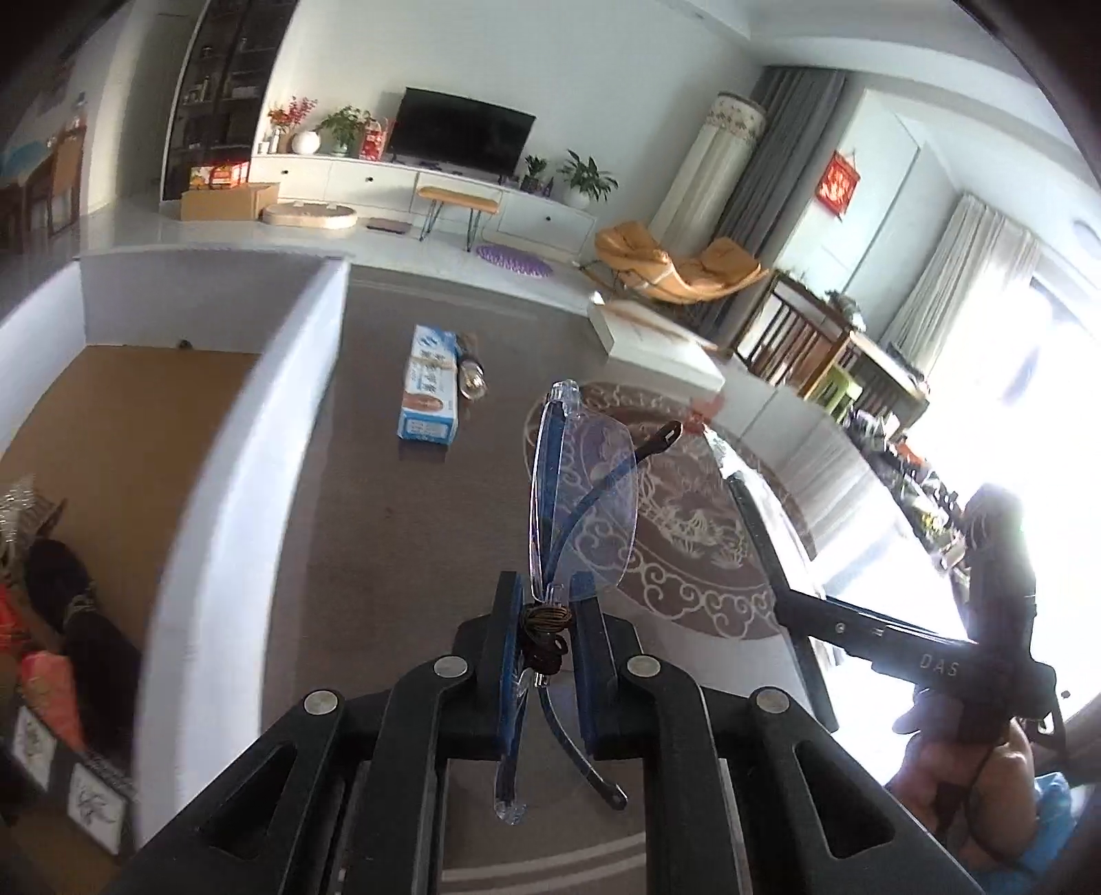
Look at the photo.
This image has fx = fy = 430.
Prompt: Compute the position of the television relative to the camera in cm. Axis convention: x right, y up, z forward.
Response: -48.5, 219.6, 200.1

